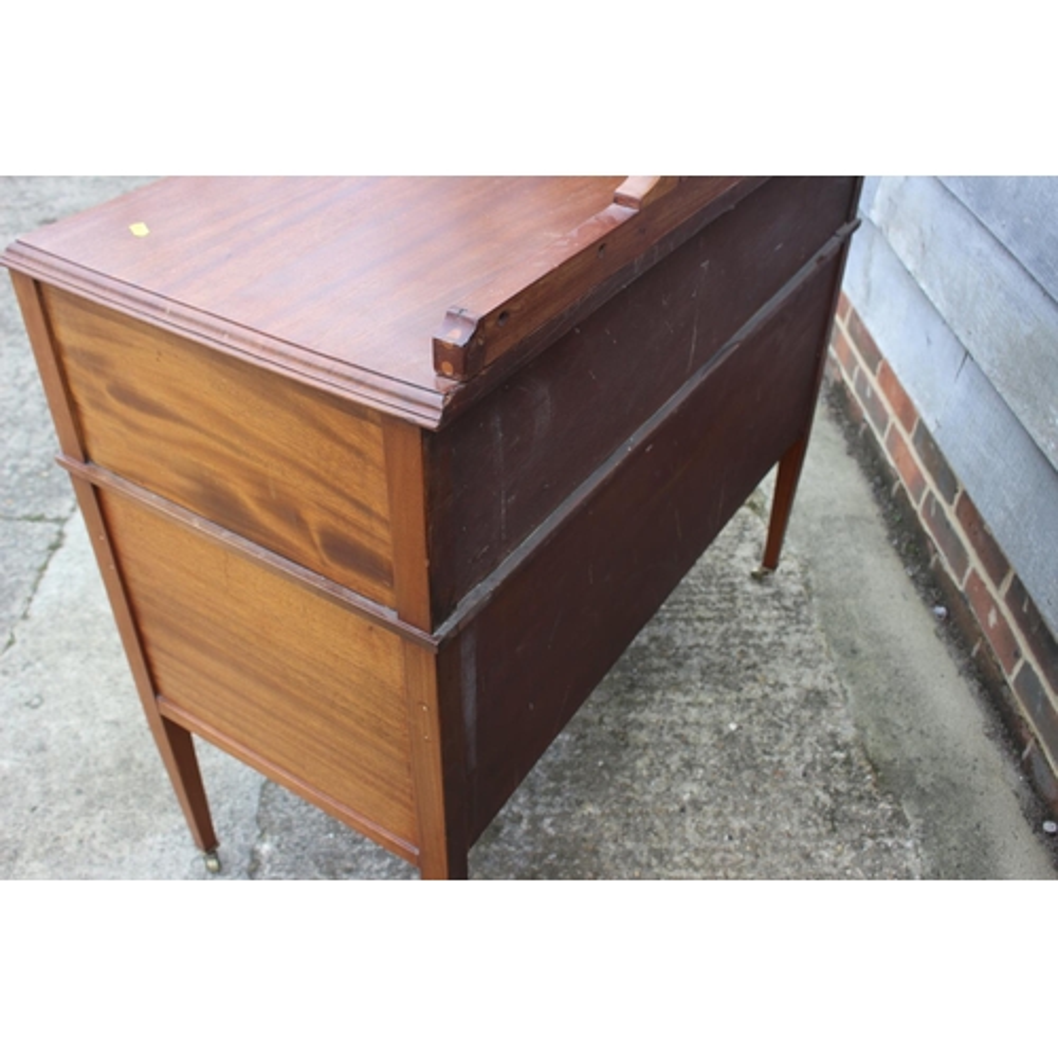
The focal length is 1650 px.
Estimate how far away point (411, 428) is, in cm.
151.4
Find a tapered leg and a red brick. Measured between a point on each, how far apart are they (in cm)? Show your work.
Tapered leg: pixel (783, 502), depth ≈ 271.4 cm
Red brick: pixel (993, 623), depth ≈ 258.2 cm
Difference in the image plane ≈ 36.1 cm
Depth difference = 271.4 - 258.2 = 13.2 cm
Straight-line distance = √(difference in the image plane² + depth difference²) = √(36.1² + 13.2²) = 38.4 cm
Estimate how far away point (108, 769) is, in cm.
244.1
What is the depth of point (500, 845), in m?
2.337
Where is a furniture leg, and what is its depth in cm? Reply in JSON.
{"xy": [187, 783], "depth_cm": 218.0}
